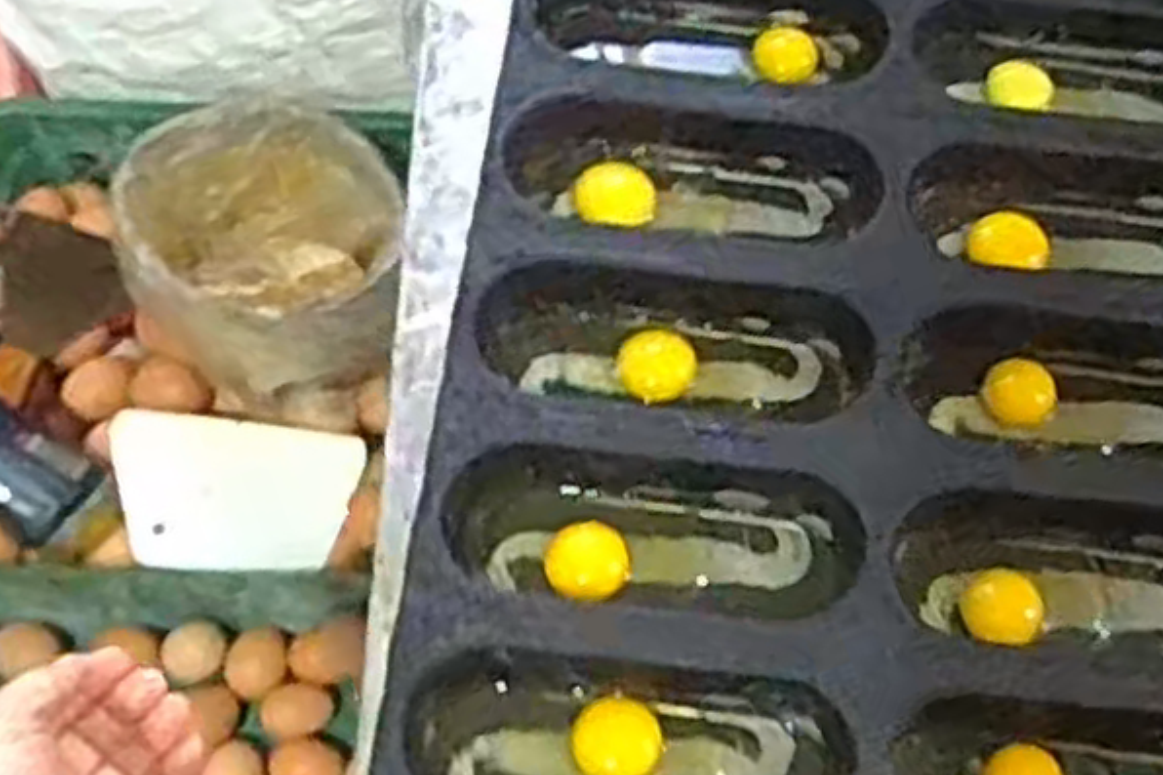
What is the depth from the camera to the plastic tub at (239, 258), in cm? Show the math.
Edge pixels: (256, 100), (256, 416)
Physical size across the view ≈ 20.3 cm
Apparent size = 416 - 100 = 316 px
Focal length ≈ 1320 px
Depth = focal length · physical size / apparent size = 1320 · 20.3 / 316 = 84.8 cm
